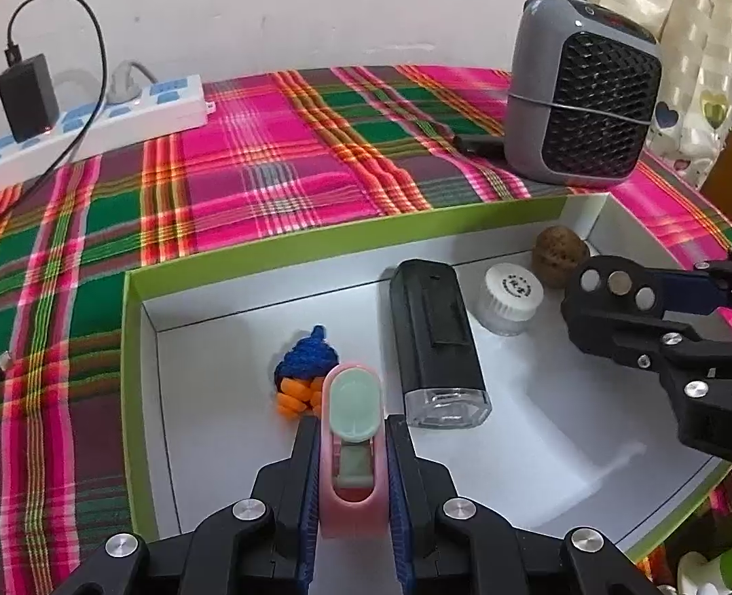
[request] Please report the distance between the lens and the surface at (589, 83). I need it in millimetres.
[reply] 206 mm
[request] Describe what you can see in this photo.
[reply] A shallow box with a white inside and a green rim sits on a colourful plaid cloth, holding several small objects such as a black device with a clear end, a white cap and a round brown item. Black gripper jaws reach in from the bottom, and part of another black mechanical arm shows on the right. Behind the box are a white power strip and a grey appliance with a black grille.
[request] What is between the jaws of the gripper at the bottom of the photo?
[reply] The gripper is holding a small pink object with pale green parts.
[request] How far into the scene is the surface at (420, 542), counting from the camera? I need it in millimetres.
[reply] 70 mm
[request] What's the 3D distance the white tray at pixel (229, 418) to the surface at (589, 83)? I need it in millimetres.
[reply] 264 mm
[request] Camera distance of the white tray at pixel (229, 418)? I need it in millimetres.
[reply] 136 mm
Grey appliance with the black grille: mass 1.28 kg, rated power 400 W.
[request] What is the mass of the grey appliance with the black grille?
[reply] The grey appliance has a mass of 1.28 kg.
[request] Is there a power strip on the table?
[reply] Yes, there is a white power strip on the table.
